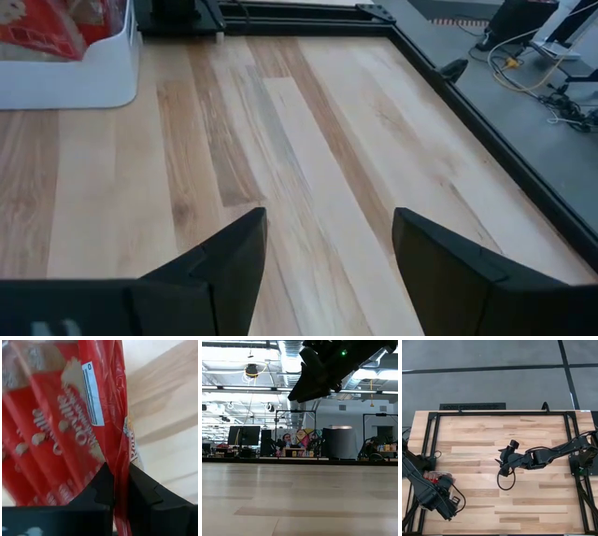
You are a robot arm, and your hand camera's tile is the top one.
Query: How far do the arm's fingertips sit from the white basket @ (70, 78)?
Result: Roughly 30.7 cm
